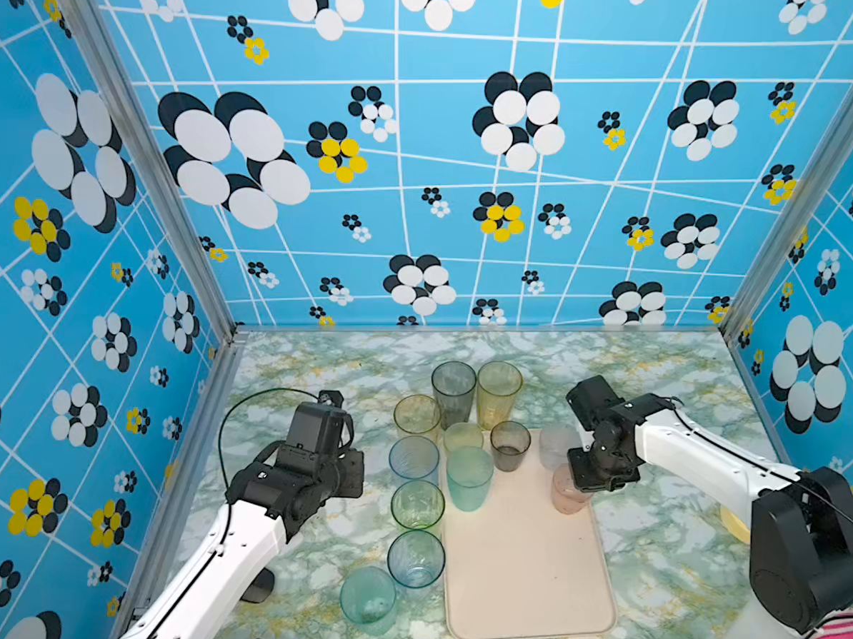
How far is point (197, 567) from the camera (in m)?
0.476
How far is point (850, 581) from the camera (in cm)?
47.5
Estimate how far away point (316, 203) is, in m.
1.026
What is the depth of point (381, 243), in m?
1.101
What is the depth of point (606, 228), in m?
1.068
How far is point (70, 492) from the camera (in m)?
0.772
